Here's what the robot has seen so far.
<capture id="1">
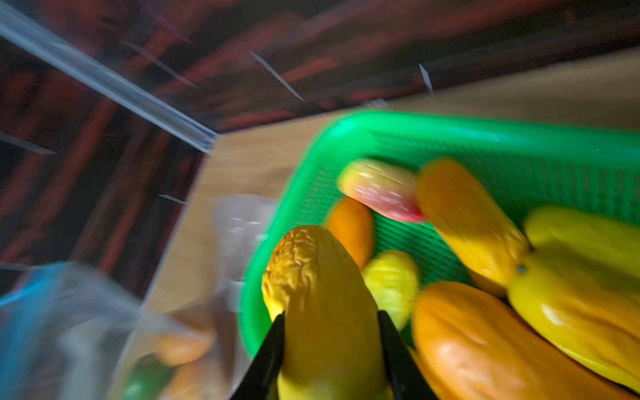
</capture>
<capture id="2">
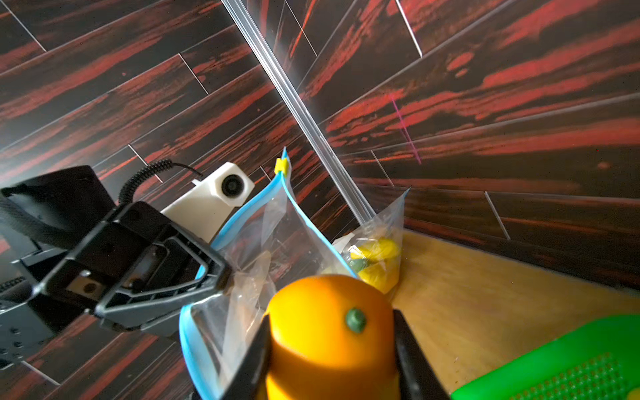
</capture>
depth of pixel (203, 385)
12.0 cm

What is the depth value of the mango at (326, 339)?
7.2 cm

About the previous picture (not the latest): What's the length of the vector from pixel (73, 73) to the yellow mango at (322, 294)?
77.9 cm

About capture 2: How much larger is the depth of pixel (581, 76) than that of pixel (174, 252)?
4.2 cm

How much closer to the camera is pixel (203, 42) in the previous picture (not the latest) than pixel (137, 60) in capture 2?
19.4 cm

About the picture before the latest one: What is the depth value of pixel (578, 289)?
13.0 cm

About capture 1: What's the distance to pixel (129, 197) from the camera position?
61.0 cm

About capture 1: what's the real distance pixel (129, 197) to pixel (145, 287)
24.8 cm

